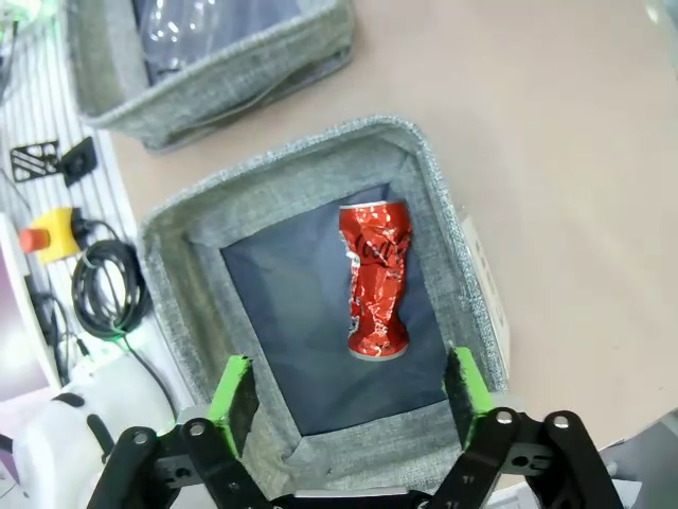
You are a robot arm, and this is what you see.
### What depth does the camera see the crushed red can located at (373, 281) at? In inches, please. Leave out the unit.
11.4

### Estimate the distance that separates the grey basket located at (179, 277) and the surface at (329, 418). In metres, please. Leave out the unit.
0.190

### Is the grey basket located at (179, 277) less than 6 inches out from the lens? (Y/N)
N

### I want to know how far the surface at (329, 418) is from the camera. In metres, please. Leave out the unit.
0.348

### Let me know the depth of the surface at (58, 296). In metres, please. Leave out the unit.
0.541

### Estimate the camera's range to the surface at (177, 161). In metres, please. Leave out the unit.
0.340

